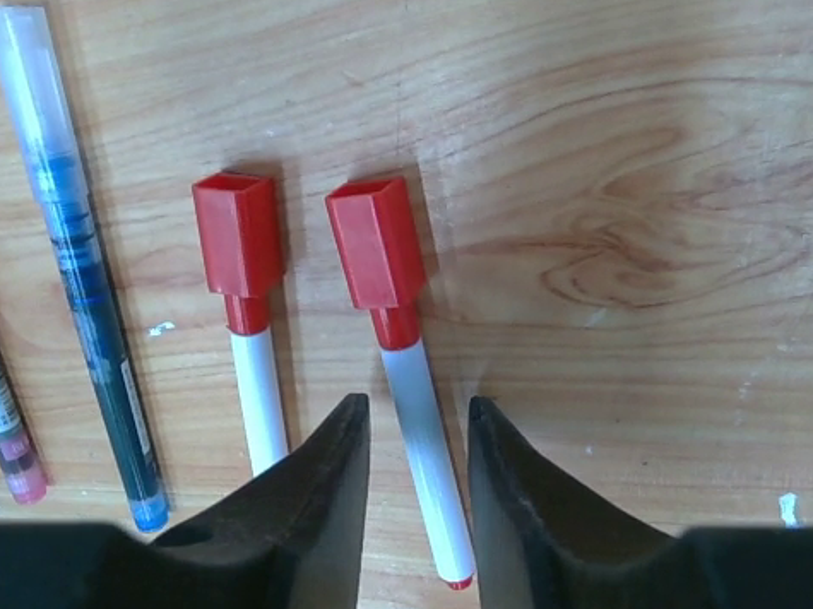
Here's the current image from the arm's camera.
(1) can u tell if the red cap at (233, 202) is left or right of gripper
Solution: left
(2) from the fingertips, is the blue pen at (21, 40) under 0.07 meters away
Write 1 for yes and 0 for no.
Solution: 0
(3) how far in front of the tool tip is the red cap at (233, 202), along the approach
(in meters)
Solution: 0.021
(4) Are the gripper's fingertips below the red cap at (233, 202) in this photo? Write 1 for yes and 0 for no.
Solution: 1
